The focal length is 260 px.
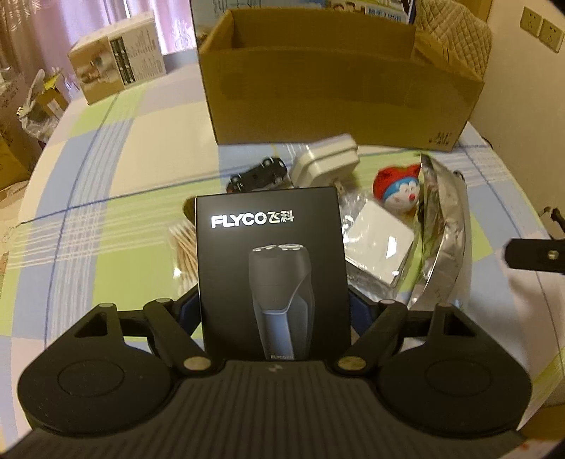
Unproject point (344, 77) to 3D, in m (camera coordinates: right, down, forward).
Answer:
(0.070, -0.150, 0.233)

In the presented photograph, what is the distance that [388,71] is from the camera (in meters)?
0.222

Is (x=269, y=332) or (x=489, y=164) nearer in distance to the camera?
(x=269, y=332)

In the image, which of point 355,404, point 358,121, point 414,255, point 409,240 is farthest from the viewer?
point 358,121

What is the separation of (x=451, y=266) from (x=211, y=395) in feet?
0.647

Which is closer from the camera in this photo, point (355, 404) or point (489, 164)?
point (355, 404)

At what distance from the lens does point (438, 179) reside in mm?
202

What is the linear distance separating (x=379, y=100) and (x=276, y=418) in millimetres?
301

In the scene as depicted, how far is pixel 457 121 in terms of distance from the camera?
10.55 inches

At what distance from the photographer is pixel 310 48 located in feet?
0.682

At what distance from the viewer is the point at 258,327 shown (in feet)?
0.392

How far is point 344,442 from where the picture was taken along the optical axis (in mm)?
35

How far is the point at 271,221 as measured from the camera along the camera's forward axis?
5.24 inches

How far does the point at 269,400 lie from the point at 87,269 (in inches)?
10.71

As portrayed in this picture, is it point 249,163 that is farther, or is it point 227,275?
point 249,163

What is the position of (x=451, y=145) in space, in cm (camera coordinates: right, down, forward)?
(25.6, -11.4, 30.7)

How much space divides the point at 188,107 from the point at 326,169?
0.883ft

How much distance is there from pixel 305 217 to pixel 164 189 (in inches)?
8.34

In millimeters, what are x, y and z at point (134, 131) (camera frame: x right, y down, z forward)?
(-217, -142, 345)

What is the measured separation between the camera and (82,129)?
361 millimetres

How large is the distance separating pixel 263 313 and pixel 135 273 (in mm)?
173

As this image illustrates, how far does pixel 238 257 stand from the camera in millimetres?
129

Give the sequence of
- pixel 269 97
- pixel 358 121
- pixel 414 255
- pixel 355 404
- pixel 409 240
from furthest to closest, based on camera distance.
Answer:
pixel 358 121 > pixel 269 97 > pixel 414 255 > pixel 409 240 > pixel 355 404
